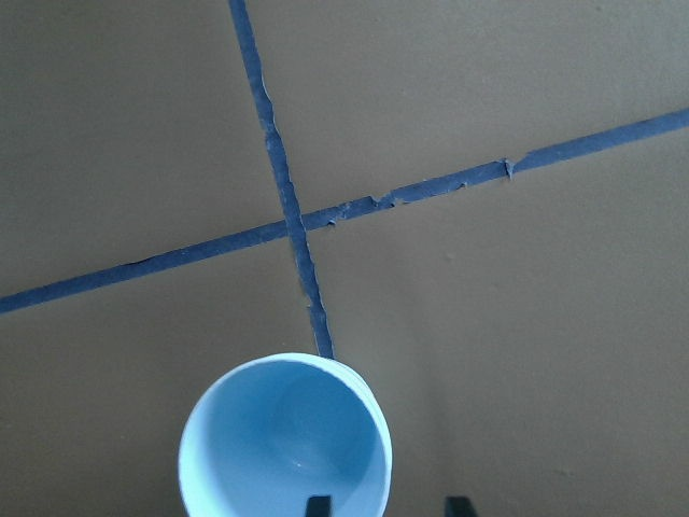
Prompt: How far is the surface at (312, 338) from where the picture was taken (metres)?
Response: The surface at (312, 338) sits about 0.280 metres away.

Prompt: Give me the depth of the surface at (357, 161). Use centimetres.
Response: 28.8 centimetres.

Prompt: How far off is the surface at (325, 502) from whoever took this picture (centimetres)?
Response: Its depth is about 18.9 centimetres.

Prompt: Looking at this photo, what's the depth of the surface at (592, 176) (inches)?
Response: About 10.8 inches from the camera.

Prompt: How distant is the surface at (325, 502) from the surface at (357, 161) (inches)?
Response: approx 7.1 inches

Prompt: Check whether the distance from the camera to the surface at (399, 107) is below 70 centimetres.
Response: yes

